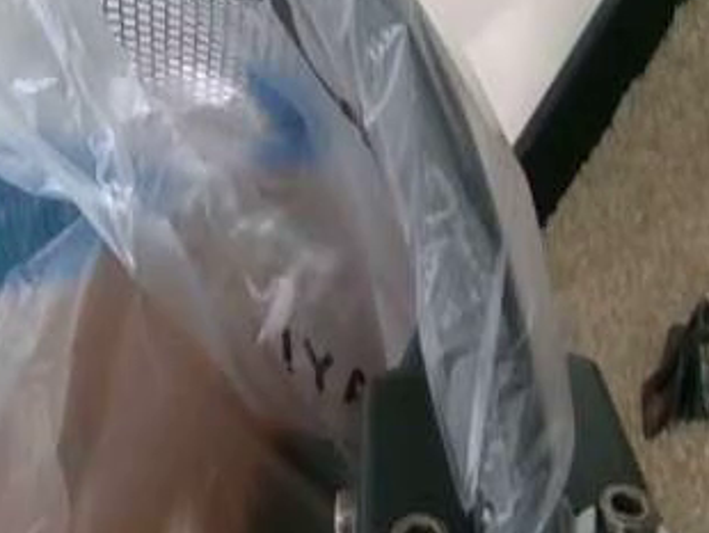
Could you estimate how far the point at (630, 108) is from the camera (mm)? About 463 millimeters.
Say the depth of the point at (229, 92). I need it in mm. About 163 millimeters.
How far back from the lens is the point at (643, 44) (mm)? About 455 millimeters.
Work out whether the point at (24, 316) or the point at (586, 522) is the more distant one. The point at (24, 316).
depth from camera for the point at (614, 191)
I need it in mm. About 456 millimeters.
Give an estimate of the distance between the point at (24, 316) and the point at (229, 92). I need it in mm. About 73 millimeters.
Estimate the distance between the camera and the point at (142, 5). I need it in mm. About 157 millimeters.
